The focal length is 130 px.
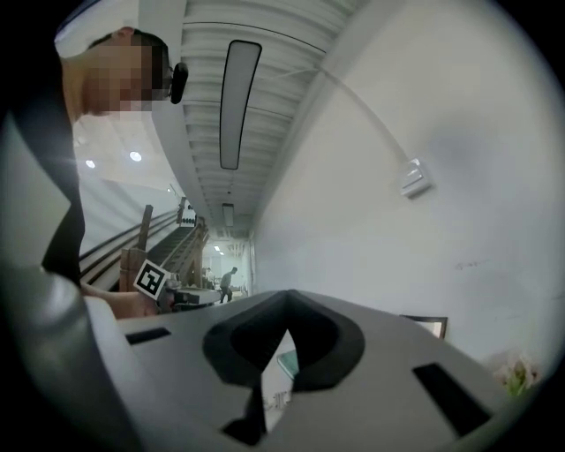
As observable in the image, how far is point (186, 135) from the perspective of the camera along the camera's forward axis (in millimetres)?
1181

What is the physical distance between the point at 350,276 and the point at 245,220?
12.214 ft

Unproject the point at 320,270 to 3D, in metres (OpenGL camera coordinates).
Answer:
(0.204, -0.287, -0.754)

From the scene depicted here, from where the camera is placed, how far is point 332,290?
2.088 ft

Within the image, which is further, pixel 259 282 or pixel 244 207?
pixel 244 207

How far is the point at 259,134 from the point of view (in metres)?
1.41

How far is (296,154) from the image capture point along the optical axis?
3.708ft

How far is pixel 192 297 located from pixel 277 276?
1375 mm

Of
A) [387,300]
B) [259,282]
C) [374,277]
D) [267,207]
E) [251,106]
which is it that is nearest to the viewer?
[387,300]

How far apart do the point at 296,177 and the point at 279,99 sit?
32.77 inches

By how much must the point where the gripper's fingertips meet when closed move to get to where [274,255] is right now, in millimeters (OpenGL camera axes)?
(-128, -363, -1525)

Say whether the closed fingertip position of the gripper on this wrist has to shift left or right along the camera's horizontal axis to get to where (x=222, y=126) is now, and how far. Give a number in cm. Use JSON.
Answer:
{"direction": "left", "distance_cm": 52.5}

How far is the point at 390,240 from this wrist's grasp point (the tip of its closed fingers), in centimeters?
45.5

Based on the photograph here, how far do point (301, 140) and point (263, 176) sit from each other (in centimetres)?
124.2

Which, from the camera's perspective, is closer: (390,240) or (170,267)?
(390,240)

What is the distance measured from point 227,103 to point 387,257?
130.3cm

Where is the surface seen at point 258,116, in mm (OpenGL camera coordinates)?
(-294, 1134, -1182)

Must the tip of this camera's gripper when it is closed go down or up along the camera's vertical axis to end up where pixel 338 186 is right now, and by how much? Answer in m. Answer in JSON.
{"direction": "up", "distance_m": 0.234}

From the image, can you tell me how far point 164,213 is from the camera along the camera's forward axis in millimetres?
3364

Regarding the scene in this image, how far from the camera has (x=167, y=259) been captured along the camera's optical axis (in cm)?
123.2

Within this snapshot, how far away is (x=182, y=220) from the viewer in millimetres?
4622

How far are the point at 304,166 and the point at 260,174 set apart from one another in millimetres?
1310

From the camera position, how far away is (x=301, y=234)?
3.290ft

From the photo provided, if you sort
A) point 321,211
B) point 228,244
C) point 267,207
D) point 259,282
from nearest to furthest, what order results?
1. point 321,211
2. point 267,207
3. point 259,282
4. point 228,244

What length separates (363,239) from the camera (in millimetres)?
491

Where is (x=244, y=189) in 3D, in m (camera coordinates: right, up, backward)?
(-0.809, 0.642, -2.475)

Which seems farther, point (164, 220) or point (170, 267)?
point (164, 220)
